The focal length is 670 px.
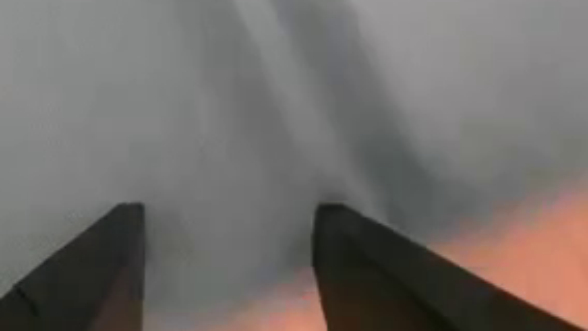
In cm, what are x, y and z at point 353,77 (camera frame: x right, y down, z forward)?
(0.9, -1.5, 11.7)

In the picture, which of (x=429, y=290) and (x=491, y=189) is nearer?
(x=429, y=290)

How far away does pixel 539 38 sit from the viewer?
0.404ft

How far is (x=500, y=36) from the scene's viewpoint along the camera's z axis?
121 mm

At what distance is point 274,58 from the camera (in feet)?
0.37

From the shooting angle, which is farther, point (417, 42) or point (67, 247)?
point (417, 42)

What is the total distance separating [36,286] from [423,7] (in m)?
0.08

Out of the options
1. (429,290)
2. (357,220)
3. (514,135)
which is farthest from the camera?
(514,135)

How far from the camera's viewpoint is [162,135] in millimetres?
111

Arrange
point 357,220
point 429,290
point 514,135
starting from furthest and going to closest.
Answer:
point 514,135
point 357,220
point 429,290

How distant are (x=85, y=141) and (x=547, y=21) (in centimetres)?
8.1

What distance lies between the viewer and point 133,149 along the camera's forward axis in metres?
0.11

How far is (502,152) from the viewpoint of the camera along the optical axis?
126 millimetres

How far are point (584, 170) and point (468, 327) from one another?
0.230ft

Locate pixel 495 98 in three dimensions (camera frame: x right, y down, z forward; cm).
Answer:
(3.4, -1.2, 12.3)

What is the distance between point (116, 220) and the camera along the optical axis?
3.71 inches

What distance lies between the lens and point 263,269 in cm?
12.0

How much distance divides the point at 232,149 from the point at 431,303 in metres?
0.05

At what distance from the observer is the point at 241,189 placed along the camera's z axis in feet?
0.38

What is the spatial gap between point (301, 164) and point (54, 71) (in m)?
0.04

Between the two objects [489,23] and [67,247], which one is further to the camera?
[489,23]

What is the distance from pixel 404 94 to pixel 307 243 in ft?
0.10

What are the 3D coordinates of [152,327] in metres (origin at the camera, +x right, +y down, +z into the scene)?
(-0.025, 0.029, 0.118)
